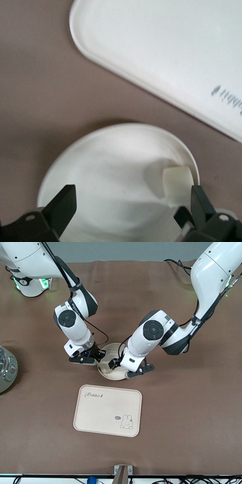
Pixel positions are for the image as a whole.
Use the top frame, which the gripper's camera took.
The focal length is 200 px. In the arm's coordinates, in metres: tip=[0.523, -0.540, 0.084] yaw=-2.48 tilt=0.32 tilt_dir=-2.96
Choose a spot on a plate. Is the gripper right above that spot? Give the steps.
Plate: pixel (114, 176)
Going straight down, the gripper lands at: (118, 158)
Offset right in the image ~ -0.006 m
Offset up in the image ~ -0.024 m
Image right, in the arm's axes = (cos(yaw), sin(yaw)) = (cos(-2.48), sin(-2.48)) = (-0.789, -0.614)
Image up, in the arm's axes = (-sin(yaw), cos(yaw)) = (0.614, -0.789)
Move = offset right * image right + offset up * image up = -0.006 * (-0.789, -0.614) + (-0.024) * (0.614, -0.789) = (-0.010, 0.023) m
Goal = tip + move = (0.523, -0.540) + (-0.010, 0.023) = (0.513, -0.517) m
Length of the move = sqrt((-0.010)**2 + 0.023**2) = 0.025 m
Lined up (within 0.02 m)? 0.025 >= 0.02, so no
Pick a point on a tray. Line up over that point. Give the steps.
Tray: pixel (185, 55)
Going straight down, the gripper lands at: (118, 158)
Offset right in the image ~ 0.088 m
Offset up in the image ~ 0.123 m
Image right, in the arm's axes = (cos(yaw), sin(yaw)) = (cos(-2.48), sin(-2.48)) = (-0.789, -0.614)
Image up, in the arm's axes = (-sin(yaw), cos(yaw)) = (0.614, -0.789)
Move = offset right * image right + offset up * image up = 0.088 * (-0.789, -0.614) + 0.123 * (0.614, -0.789) = (0.006, -0.151) m
Goal = tip + move = (0.523, -0.540) + (0.006, -0.151) = (0.529, -0.691) m
Length of the move = sqrt(0.006**2 + (-0.151)**2) = 0.151 m
Already lined up (within 0.02 m)? 0.151 >= 0.02, so no
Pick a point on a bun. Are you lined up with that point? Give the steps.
Bun: pixel (177, 182)
Going straight down, the gripper lands at: (118, 158)
Offset right in the image ~ 0.072 m
Offset up in the image ~ -0.035 m
Image right, in the arm's axes = (cos(yaw), sin(yaw)) = (cos(-2.48), sin(-2.48)) = (-0.789, -0.614)
Image up, in the arm's axes = (-sin(yaw), cos(yaw)) = (0.614, -0.789)
Move = offset right * image right + offset up * image up = 0.072 * (-0.789, -0.614) + (-0.035) * (0.614, -0.789) = (-0.078, -0.017) m
Goal = tip + move = (0.523, -0.540) + (-0.078, -0.017) = (0.445, -0.557) m
Length of the move = sqrt((-0.078)**2 + (-0.017)**2) = 0.080 m
Lined up (within 0.02 m)? 0.080 >= 0.02, so no
